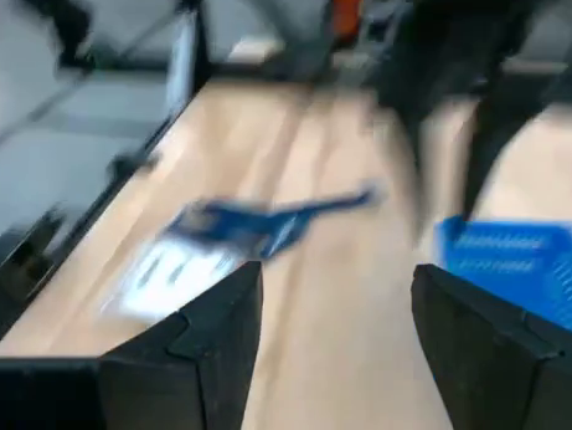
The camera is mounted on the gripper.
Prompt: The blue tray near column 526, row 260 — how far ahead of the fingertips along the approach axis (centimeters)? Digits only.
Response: 21.7

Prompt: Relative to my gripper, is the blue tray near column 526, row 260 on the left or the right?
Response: right

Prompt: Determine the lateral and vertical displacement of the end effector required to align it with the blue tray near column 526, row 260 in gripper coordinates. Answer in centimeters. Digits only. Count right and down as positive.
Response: [19.2, 11.0]

